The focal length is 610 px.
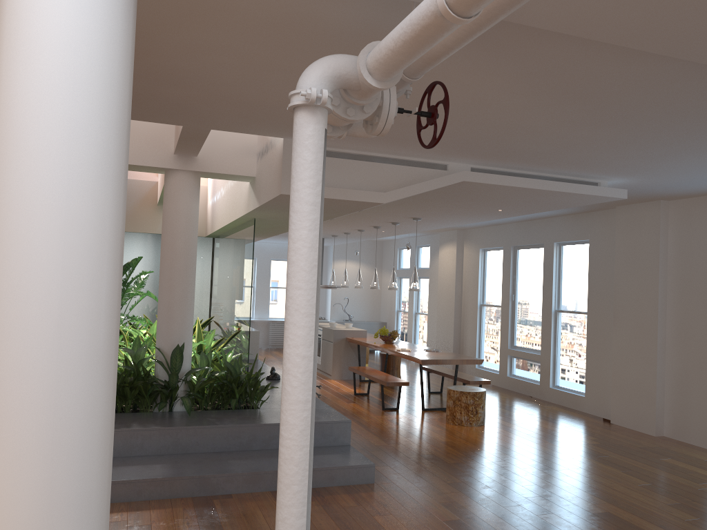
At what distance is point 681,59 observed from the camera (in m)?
2.69

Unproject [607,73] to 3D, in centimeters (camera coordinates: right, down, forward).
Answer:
(129, -98, 312)

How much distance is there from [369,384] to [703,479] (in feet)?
14.9

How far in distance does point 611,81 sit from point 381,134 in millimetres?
1612

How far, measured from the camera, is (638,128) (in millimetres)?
4116

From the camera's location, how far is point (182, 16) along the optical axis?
2653 mm

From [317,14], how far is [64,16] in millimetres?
1313

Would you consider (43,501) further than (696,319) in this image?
No

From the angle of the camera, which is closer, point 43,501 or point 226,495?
point 43,501

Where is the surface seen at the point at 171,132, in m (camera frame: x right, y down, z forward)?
(-1.66, -1.21, 5.59)

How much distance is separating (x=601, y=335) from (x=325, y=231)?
4975mm

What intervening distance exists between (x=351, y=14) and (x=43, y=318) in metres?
1.77

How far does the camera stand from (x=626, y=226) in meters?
7.53

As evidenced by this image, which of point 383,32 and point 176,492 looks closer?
point 383,32

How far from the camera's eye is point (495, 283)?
10.6 metres

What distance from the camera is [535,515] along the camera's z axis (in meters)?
4.33

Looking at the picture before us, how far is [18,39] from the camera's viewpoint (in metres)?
1.46

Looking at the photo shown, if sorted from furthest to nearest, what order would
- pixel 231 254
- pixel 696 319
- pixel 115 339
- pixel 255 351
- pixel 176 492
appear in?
pixel 255 351 → pixel 231 254 → pixel 696 319 → pixel 176 492 → pixel 115 339

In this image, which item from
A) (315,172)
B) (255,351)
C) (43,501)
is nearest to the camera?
(43,501)

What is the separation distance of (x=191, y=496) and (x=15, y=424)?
3.29 m

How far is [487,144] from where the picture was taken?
473 centimetres

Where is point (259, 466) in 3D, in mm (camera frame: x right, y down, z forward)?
(-723, 1555, 4730)

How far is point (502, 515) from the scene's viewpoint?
4305 mm
